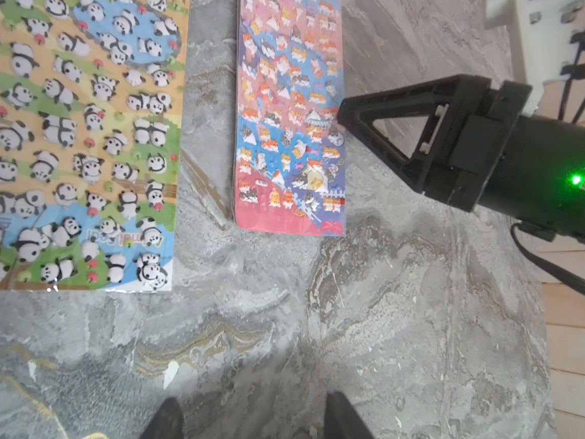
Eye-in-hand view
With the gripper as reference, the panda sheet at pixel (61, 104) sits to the left.
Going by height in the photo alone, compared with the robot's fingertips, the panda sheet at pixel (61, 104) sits higher.
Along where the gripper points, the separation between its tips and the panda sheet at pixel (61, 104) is 9.8 cm.
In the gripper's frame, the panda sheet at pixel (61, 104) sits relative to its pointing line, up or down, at 6.0 cm up.
